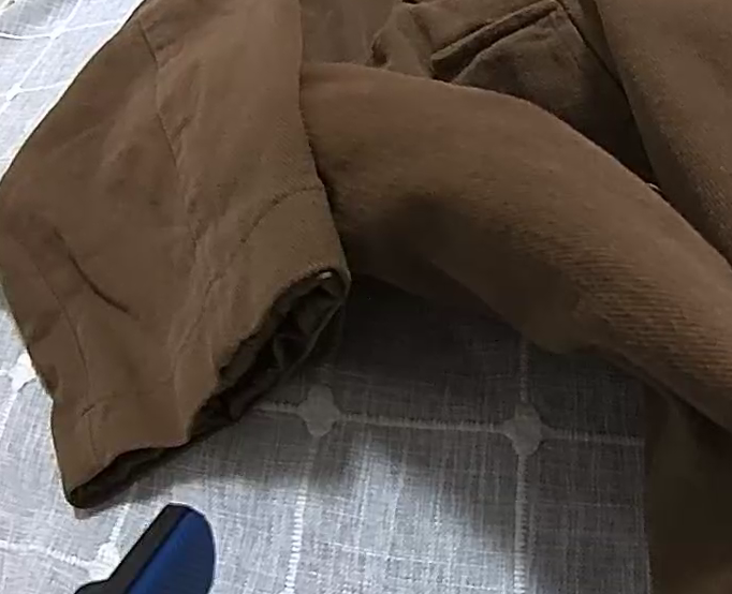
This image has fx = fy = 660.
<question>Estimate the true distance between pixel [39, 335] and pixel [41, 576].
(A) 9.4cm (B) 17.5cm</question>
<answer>(A) 9.4cm</answer>
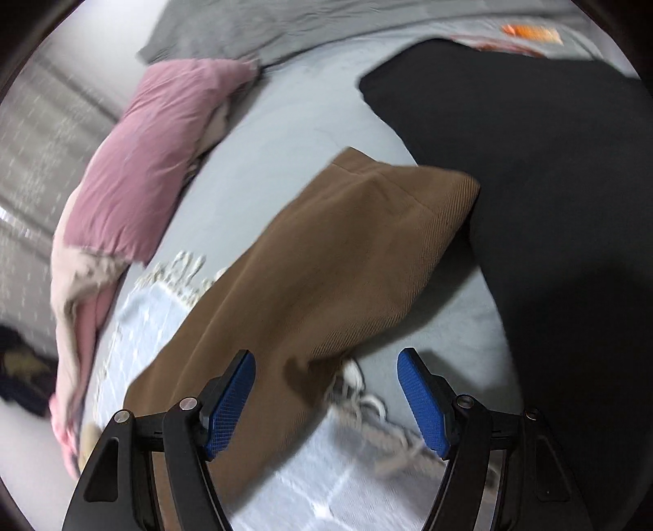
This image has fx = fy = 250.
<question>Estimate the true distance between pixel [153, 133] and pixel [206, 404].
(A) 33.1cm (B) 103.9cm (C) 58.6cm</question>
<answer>(C) 58.6cm</answer>
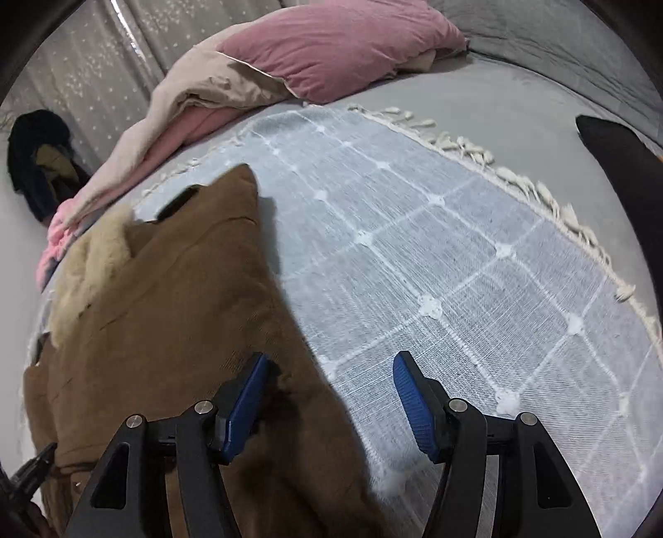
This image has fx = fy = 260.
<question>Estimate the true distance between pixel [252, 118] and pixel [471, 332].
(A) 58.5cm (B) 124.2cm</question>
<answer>(A) 58.5cm</answer>
